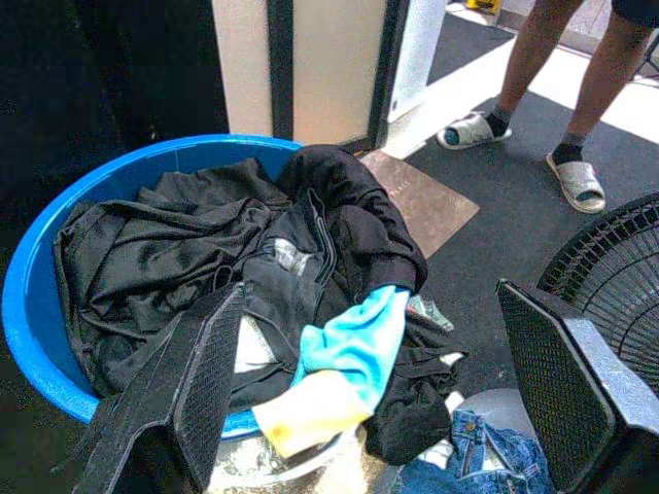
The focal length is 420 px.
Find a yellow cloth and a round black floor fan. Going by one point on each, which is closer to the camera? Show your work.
Yellow cloth: pixel (321, 407), depth ≈ 26.2 cm
Round black floor fan: pixel (604, 272), depth ≈ 39.8 cm
Depths: 26.2 < 39.8
Answer: yellow cloth
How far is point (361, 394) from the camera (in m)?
0.269
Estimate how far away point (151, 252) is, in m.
0.383
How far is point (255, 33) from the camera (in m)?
0.849
